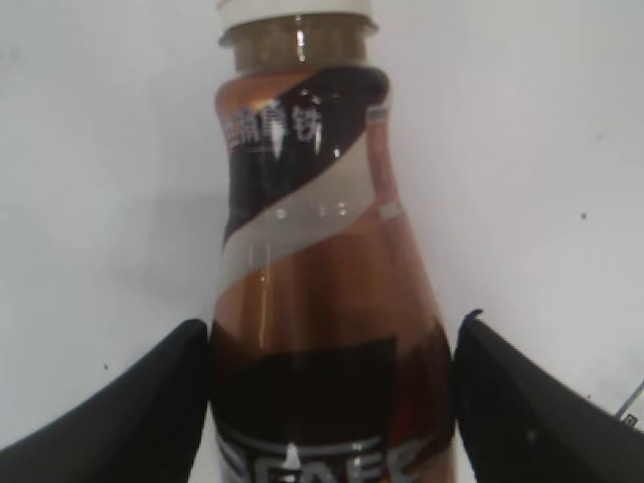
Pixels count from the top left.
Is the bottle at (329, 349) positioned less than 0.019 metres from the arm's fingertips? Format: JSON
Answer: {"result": false}
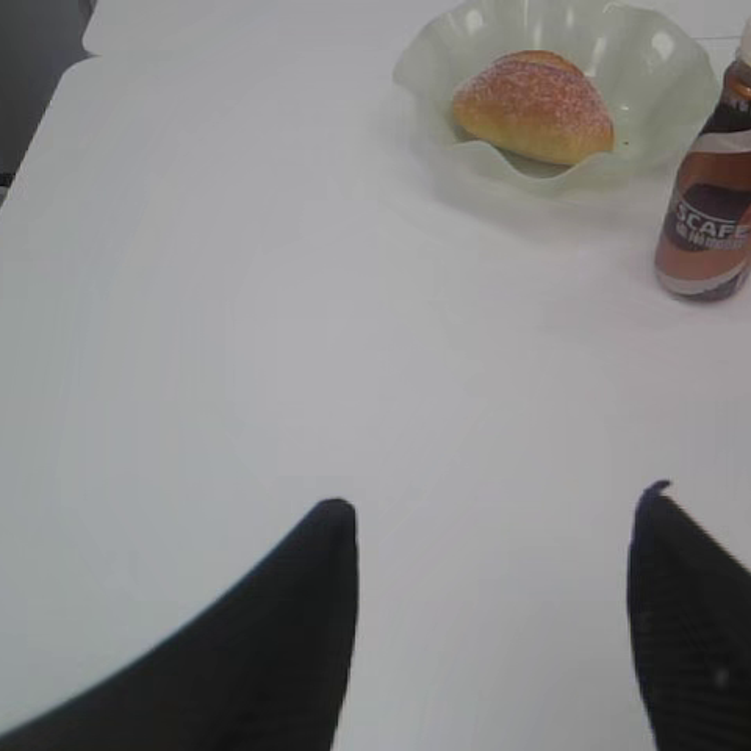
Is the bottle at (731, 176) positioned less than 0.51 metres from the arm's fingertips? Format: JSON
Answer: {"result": true}
